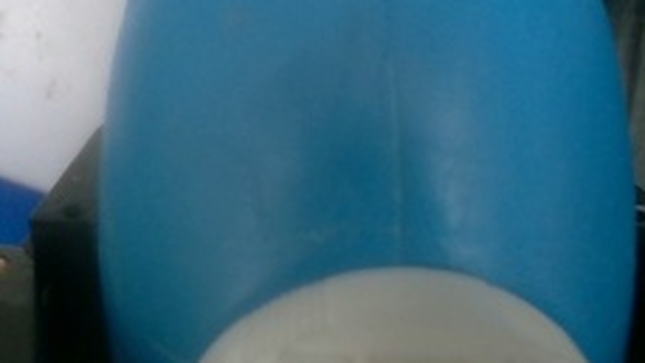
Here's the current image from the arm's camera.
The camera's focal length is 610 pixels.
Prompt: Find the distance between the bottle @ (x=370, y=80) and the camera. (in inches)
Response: Around 2.7 inches

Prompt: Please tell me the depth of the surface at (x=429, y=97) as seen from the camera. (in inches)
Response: Around 2.7 inches

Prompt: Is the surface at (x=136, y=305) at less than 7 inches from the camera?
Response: Yep

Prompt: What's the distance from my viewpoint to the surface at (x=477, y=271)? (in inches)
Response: Around 2.6 inches

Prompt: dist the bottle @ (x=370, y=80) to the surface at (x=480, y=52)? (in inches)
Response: Around 0.5 inches

